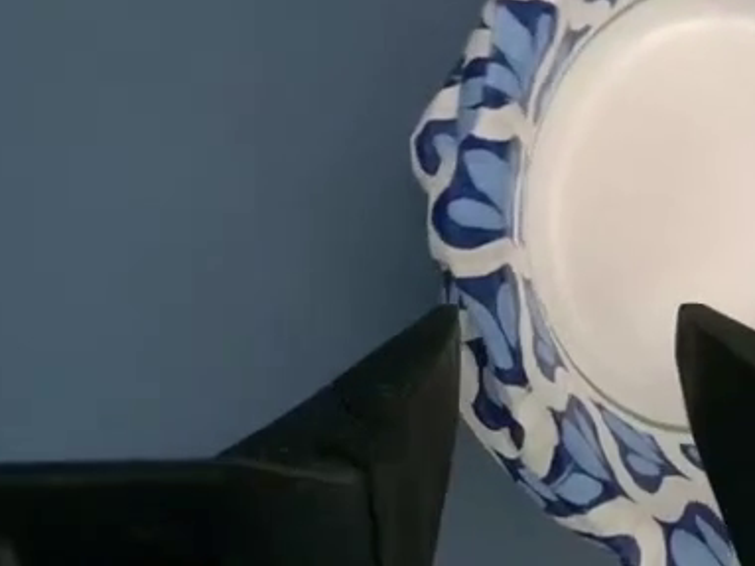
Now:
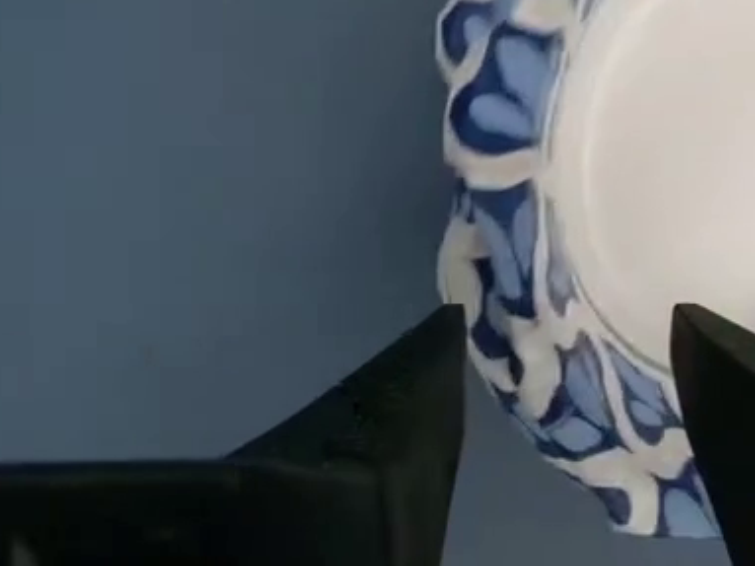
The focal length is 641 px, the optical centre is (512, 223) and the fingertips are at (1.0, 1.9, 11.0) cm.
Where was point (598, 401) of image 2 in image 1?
[595, 456]
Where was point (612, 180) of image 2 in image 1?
[581, 257]
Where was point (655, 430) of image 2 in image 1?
[653, 479]
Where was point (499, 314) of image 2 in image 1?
[495, 386]
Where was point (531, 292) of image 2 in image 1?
[521, 363]
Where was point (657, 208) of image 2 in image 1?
[625, 275]
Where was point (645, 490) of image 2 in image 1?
[651, 534]
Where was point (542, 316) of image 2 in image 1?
[533, 382]
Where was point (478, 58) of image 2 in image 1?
[450, 167]
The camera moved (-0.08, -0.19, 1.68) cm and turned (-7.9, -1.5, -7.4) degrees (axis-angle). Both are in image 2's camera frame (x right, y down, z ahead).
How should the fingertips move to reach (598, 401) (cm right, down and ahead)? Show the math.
Match in image 1: (595, 456)
Lens distortion: small
With the camera's turn undone = (595, 456) rotated by (7.9, 1.5, 7.4) degrees = (584, 370)
Shift in y = 370 − 401 = -31 px
Pixels from centre = 370 − 223 = 147 px
Depth = (focal length × move down − pixels from centre × move ahead) ÷ shift = (641 × (-0.19) − 147 × 1.68) ÷ (-31) = (-121.79 − 246.96) ÷ (-31) = -368.75 ÷ (-31) = 11.9 cm
Right of the camera = (x − centre x) × depth ÷ focal length = (598 − 512) × 11.9 ÷ 641 = 1.6 cm
Down from the camera = (y − centre y) × depth ÷ focal length = (401 − 223) × 11.9 ÷ 641 = 3.3 cm
From the fingertips = (right, down, depth) − fingertips = (1.6, 3.3, 11.9) − (1.0, 1.9, 11.0) = (0.6, 1.4, 0.9) cm
Between the fingers? maybe
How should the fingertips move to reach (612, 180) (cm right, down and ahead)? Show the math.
Match in image 1: (581, 257)
Lens distortion: small
With the camera's turn undone = (581, 257) rotated by (7.9, 1.5, 7.4) degrees = (599, 178)
Shift in x = 599 − 612 = -13 px
Pixels from centre = 599 − 512 = 87 px
Depth = (focal length × move right − pixels from centre × move ahead) ÷ shift = (641 × (-0.08) − 87 × 1.68) ÷ (-13) = (-51.28 − 146.16) ÷ (-13) = -197.44 ÷ (-13) = 15.2 cm
Right of the camera = (x − centre x) × depth ÷ focal length = (612 − 512) × 15.2 ÷ 641 = 2.4 cm
Down from the camera = (y − centre y) × depth ÷ focal length = (180 − 223) × 15.2 ÷ 641 = -1.0 cm
From the fingertips = (right, down, depth) − fingertips = (2.4, -1.0, 15.2) − (1.0, 1.9, 11.0) = (1.4, -2.9, 4.2) cm
Between the fingers? no
